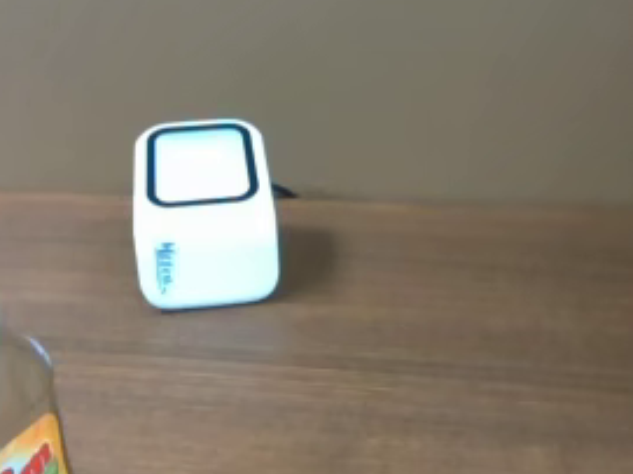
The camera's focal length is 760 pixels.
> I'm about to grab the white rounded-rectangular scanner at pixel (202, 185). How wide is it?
8.8 cm
